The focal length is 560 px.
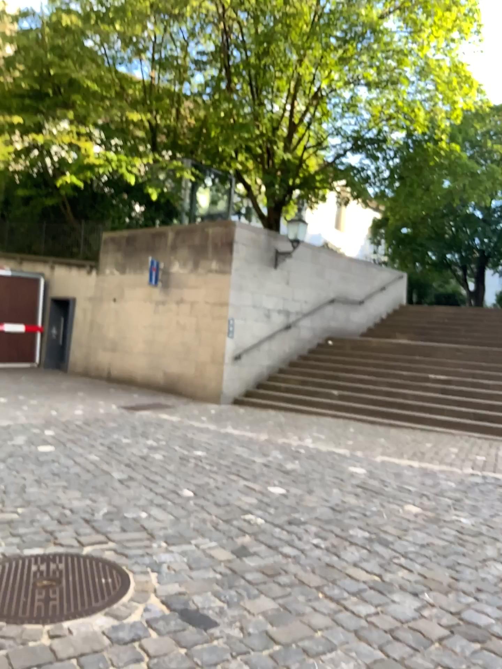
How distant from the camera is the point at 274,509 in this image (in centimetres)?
430

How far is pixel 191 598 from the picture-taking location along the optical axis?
8.92ft

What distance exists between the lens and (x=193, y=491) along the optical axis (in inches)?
183

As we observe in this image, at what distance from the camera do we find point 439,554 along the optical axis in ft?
11.6

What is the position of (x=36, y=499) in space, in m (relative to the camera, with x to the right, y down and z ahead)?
(-1.59, 1.28, 4.18)

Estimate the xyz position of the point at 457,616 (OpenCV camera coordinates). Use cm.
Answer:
(100, 139, 271)

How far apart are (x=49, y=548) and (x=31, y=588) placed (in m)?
0.62

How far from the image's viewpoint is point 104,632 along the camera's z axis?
2.31 meters

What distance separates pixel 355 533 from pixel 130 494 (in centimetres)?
178

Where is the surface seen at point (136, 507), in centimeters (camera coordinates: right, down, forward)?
(-84, 133, 415)

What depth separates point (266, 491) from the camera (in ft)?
15.7

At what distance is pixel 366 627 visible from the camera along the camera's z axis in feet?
8.40

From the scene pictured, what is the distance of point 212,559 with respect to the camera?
3.27 meters

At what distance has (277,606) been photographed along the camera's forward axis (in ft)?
8.89
